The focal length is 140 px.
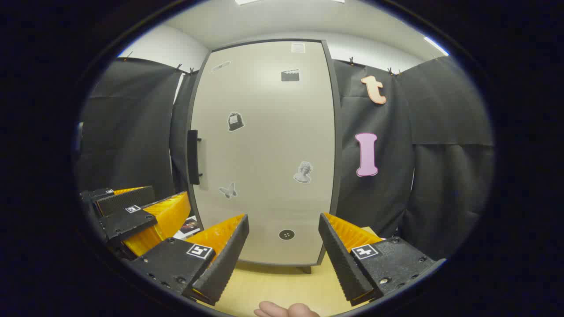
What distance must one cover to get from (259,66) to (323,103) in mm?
201

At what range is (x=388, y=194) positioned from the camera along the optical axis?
75.4 centimetres

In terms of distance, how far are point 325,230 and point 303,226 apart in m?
0.202

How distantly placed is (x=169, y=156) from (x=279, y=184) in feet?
3.524

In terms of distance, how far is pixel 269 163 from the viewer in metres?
0.303

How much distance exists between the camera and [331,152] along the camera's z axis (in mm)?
286

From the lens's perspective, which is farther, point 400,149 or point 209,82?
point 400,149

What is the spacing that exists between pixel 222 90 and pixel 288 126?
0.209 metres

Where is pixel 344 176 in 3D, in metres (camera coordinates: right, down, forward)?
(0.380, 0.100, 0.816)

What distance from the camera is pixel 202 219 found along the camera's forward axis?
33.7 cm

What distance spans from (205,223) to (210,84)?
0.454 metres

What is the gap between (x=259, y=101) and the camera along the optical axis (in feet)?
0.957

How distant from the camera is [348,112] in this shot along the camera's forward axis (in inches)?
33.13

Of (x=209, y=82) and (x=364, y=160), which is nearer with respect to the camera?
(x=209, y=82)

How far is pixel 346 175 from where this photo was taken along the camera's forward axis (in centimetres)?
81.6

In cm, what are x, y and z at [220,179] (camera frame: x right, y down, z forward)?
(-15.3, 4.8, 31.8)

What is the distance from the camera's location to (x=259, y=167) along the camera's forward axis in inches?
12.04

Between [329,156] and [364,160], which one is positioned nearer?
[329,156]

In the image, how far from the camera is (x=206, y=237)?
3.77 inches

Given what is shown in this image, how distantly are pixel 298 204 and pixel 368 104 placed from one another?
38.02 inches

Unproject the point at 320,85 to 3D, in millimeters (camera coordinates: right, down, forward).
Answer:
(85, -198, 273)
